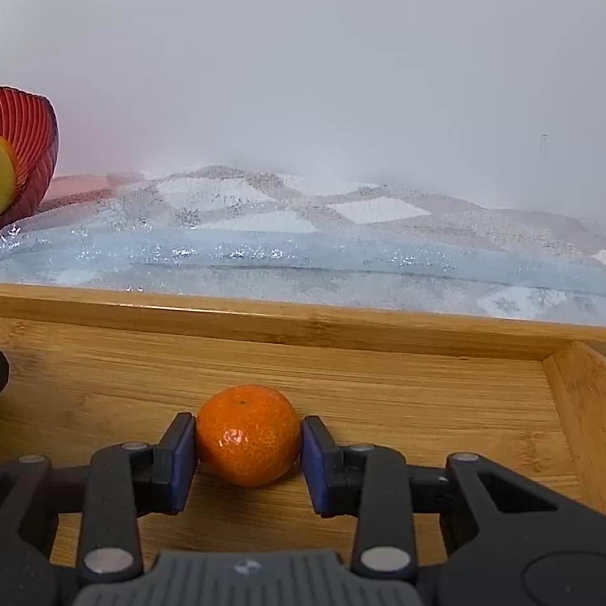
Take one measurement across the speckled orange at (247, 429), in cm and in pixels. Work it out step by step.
Actual size ≈ 3.1 cm
Edge pixels: (247, 385), (247, 486)
Apparent size = 486 − 385 = 101 px
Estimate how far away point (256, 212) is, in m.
0.383
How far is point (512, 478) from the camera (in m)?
0.079
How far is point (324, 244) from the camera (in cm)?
30.9
